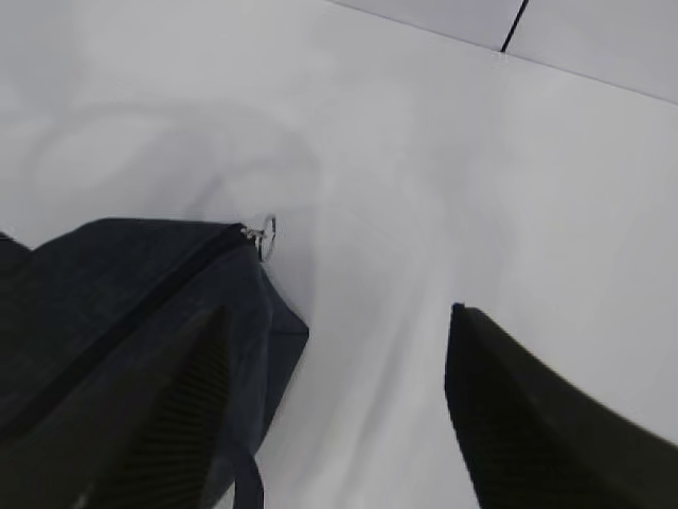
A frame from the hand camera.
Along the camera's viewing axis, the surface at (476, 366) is 10.0 cm out.
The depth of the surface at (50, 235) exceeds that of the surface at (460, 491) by 5.7 cm.
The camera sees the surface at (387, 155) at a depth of 42.6 cm.
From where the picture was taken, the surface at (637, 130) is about 42.2 cm away.
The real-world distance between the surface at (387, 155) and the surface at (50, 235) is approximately 27.7 cm.
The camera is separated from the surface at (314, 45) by 45.9 cm.
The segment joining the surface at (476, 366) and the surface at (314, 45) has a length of 41.0 cm.
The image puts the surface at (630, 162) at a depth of 41.5 cm.
